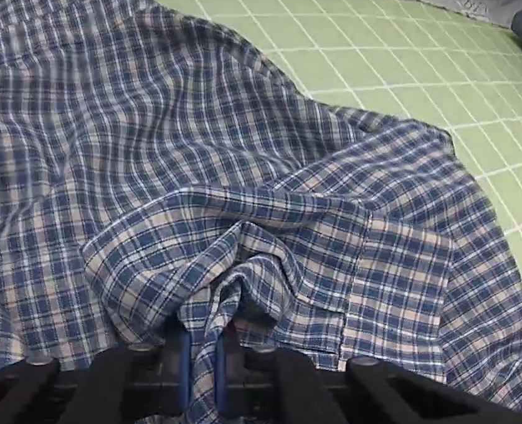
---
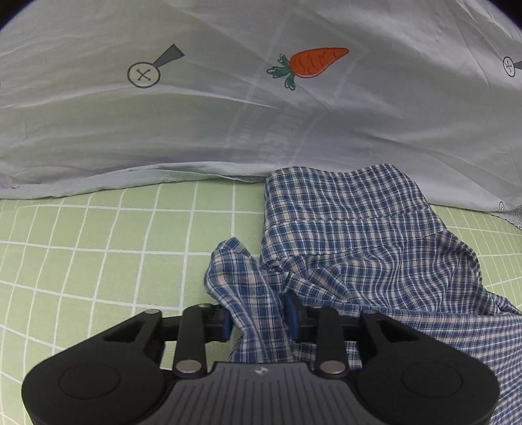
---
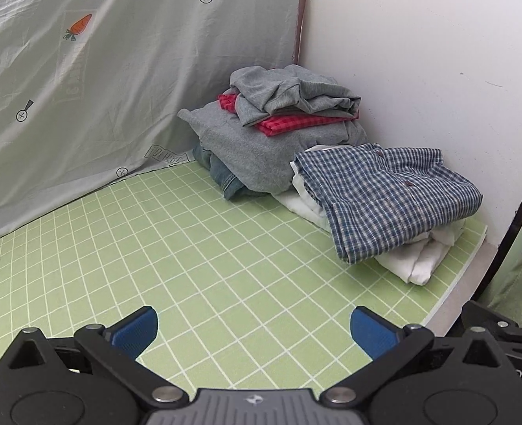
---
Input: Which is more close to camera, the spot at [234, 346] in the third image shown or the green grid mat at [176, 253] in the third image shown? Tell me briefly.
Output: The spot at [234, 346] in the third image shown is closest.
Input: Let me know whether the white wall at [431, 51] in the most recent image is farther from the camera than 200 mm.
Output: yes
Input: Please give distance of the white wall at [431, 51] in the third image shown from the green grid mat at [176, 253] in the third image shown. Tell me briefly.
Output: 619 mm
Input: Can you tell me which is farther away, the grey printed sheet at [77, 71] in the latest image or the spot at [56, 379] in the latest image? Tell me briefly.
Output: It's the grey printed sheet at [77, 71] in the latest image.
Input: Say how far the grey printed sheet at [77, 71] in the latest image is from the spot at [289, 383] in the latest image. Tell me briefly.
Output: 692 mm or so.
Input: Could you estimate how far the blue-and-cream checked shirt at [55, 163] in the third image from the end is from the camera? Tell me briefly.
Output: About 198 mm from the camera.
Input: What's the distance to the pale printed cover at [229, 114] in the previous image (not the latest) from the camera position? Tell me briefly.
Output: 200 mm.
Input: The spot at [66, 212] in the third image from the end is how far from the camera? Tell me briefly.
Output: The spot at [66, 212] in the third image from the end sits about 180 mm away.
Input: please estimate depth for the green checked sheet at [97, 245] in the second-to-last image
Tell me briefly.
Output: About 184 mm.
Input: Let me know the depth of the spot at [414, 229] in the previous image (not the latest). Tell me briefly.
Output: The depth is 201 mm.
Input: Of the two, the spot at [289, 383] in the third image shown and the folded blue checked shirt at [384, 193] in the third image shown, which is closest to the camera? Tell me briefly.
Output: It looks like the spot at [289, 383] in the third image shown is nearer.
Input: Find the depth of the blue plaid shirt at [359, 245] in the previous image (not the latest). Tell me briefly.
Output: 190 mm, roughly.
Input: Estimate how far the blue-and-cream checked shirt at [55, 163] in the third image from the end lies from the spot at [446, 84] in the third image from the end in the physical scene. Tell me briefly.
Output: Looks like 326 mm.
